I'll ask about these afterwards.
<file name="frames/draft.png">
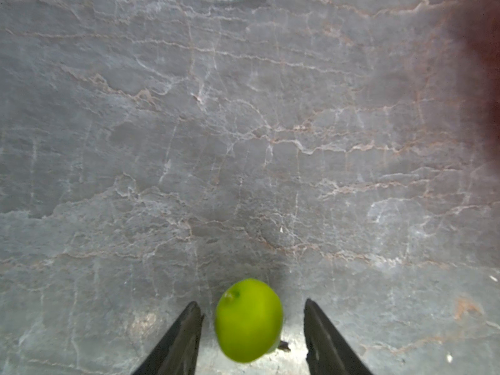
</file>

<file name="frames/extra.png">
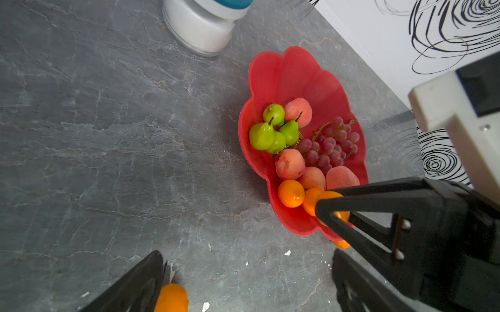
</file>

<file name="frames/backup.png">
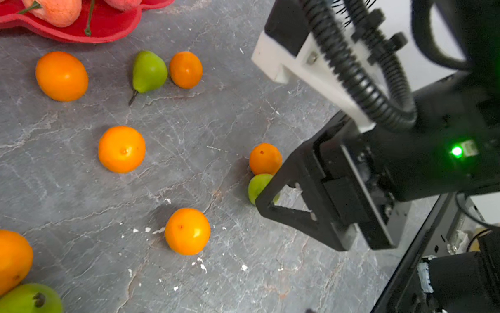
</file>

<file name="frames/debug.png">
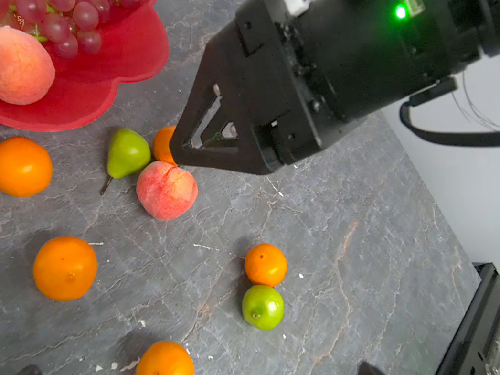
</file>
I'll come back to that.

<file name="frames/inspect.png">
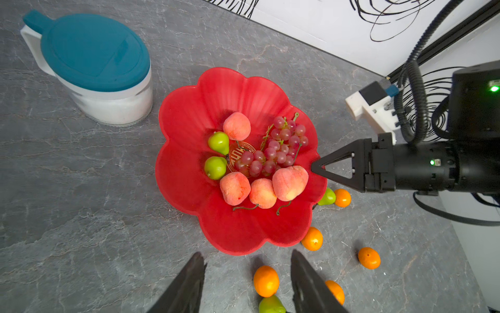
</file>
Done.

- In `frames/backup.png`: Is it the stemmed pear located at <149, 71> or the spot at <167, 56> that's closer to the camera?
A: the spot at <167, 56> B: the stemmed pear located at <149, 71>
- B
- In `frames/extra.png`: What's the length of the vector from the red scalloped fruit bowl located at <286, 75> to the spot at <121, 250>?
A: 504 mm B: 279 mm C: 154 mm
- B
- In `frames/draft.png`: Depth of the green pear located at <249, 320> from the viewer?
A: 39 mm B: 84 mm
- B
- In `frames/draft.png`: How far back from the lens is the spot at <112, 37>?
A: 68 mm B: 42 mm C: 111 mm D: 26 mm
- C
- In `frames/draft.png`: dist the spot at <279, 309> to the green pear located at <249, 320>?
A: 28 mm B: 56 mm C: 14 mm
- C
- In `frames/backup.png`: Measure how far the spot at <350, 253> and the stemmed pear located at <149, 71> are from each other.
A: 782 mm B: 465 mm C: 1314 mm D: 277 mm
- D
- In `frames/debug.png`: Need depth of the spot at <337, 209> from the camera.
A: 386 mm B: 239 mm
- A
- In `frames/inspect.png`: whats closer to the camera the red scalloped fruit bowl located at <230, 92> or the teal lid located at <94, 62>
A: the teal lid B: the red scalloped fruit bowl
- A
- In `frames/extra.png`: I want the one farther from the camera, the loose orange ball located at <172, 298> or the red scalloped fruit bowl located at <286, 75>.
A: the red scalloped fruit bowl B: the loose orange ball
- A
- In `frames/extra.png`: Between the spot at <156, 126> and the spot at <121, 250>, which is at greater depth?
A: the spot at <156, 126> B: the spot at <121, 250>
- A
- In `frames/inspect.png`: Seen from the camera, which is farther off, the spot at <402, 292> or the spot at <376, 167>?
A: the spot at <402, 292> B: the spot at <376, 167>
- A
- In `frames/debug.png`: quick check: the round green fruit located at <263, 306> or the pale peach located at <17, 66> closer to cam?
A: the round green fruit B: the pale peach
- B
